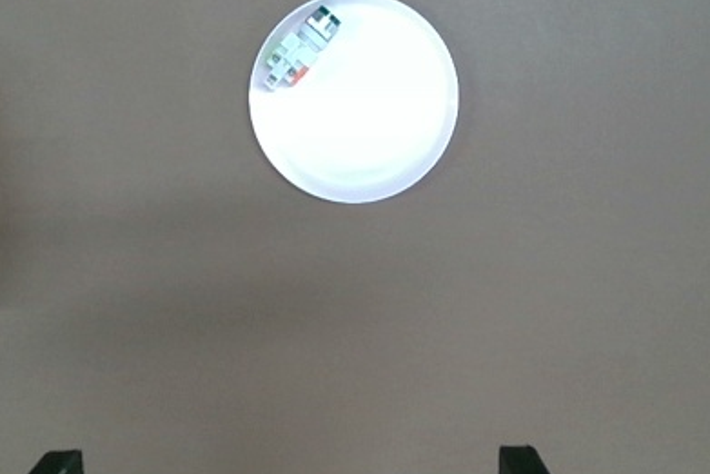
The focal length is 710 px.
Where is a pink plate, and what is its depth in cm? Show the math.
Location: (360, 113)
Edge pixels: (247, 97), (458, 97)
Span in the image = 458 - 247 = 211 px
True span ~ 18.7 cm
Distance = focal length * true span / span in the image = 710 * 18.7 / 211 = 62.9 cm
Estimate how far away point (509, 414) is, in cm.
67.8
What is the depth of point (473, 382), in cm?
67.4
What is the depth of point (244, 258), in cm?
66.3
